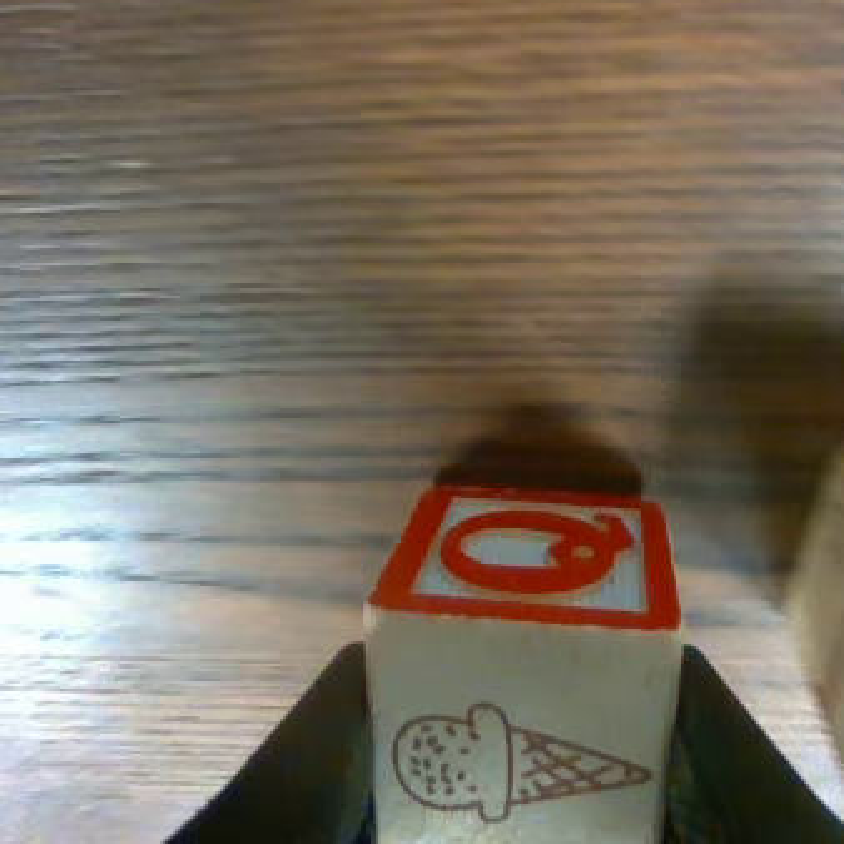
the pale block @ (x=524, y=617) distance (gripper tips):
25 mm
